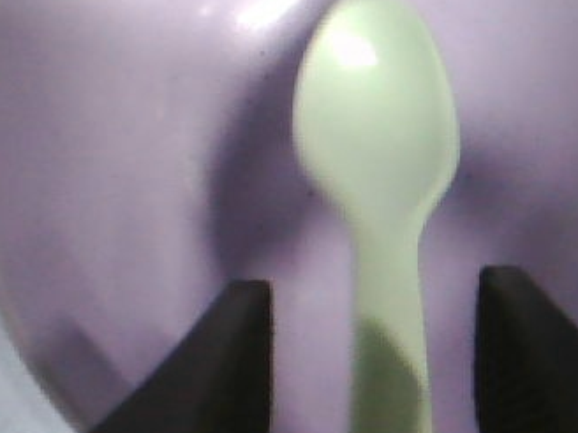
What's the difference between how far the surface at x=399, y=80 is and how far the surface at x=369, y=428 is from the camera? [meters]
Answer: 0.045 meters
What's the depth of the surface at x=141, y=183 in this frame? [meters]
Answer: 0.178 meters
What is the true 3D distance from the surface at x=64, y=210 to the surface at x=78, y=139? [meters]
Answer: 0.013 meters
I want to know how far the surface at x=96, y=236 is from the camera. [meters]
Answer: 0.169 meters
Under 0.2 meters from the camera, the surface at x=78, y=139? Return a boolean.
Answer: true
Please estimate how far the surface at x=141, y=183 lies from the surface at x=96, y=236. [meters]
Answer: 0.015 meters
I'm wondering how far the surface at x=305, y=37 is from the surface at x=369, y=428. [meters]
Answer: 0.088 meters
